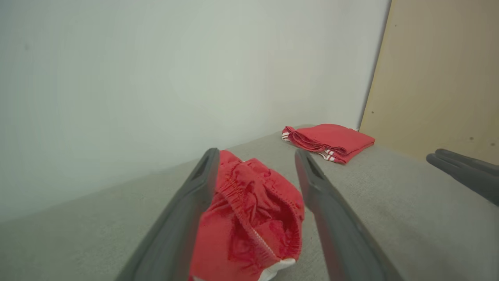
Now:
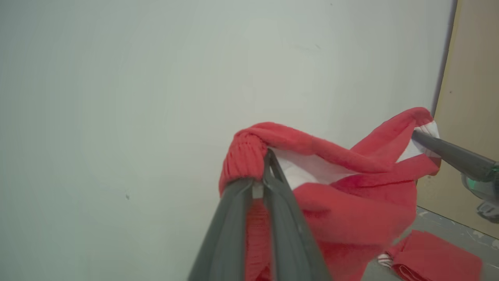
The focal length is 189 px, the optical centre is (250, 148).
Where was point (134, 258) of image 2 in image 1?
[62, 112]
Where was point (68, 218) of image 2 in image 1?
out of view
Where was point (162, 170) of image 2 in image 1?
[75, 27]
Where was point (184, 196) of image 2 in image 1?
[103, 59]
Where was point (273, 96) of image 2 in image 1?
out of view
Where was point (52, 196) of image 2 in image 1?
out of view
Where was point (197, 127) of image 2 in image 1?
out of view
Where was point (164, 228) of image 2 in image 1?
[88, 88]
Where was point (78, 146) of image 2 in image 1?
out of view
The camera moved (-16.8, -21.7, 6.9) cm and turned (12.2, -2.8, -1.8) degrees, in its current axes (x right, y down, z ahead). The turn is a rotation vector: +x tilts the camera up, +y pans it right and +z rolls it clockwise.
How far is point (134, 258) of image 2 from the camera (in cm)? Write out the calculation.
In image 1: (62, 112)
Lens distortion: too large to triangulate
Estimated depth ≈ 34.9 cm
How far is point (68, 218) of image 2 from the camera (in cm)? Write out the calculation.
In image 1: out of view, so can't triangulate
Estimated depth ≈ 28.1 cm
